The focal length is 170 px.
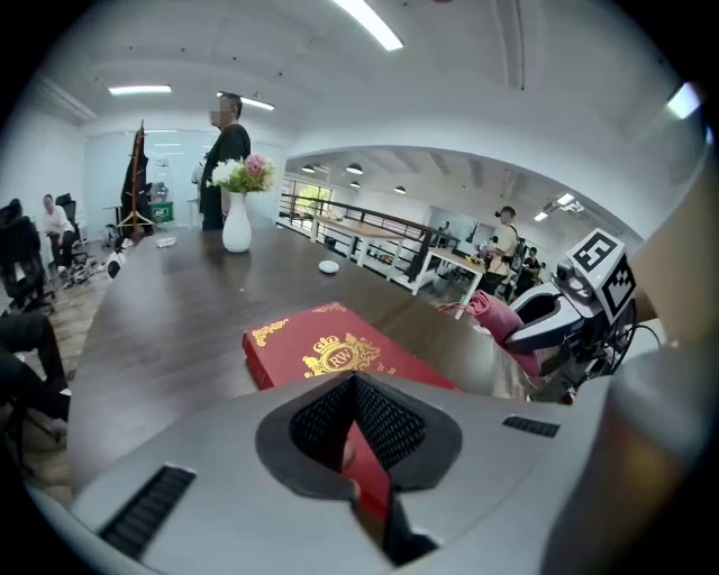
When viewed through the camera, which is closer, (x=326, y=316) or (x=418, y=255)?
(x=326, y=316)

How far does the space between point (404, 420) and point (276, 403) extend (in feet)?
0.185

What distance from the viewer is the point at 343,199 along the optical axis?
540.4 centimetres

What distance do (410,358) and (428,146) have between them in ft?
9.116

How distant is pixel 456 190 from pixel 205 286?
19.672ft

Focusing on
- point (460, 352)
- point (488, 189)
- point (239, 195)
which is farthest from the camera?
point (488, 189)

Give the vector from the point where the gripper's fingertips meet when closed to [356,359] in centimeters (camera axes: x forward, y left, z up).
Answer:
(9.7, 0.5, -4.1)

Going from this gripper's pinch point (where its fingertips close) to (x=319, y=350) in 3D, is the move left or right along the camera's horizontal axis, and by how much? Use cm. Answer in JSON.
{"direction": "left", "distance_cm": 5.2}

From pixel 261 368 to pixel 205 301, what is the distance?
0.768 feet

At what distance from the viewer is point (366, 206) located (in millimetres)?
5501

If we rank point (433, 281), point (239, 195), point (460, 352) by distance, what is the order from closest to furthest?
point (460, 352), point (239, 195), point (433, 281)

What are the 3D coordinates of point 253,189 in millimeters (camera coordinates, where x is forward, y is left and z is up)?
(441, 317, 307)

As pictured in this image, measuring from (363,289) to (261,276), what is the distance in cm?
28.7

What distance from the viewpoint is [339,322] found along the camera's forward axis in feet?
0.855

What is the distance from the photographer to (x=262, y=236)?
75.5cm

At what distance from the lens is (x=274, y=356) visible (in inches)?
7.05

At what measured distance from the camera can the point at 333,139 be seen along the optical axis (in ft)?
9.243

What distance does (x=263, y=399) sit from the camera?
6.4cm

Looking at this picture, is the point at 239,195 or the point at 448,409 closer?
the point at 448,409

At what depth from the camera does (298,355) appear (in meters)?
0.191

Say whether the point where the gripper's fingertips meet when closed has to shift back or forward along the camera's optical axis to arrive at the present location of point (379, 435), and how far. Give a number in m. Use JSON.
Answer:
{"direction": "back", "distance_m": 0.034}

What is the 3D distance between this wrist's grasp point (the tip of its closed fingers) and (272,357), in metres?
0.126

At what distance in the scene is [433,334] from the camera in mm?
366

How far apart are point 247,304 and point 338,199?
232.81 inches

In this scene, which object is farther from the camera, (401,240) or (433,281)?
(433,281)

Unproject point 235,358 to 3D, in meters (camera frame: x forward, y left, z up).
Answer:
(0.200, 0.168, -0.102)

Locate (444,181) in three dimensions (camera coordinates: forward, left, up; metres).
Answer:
(4.354, -2.766, 3.249)
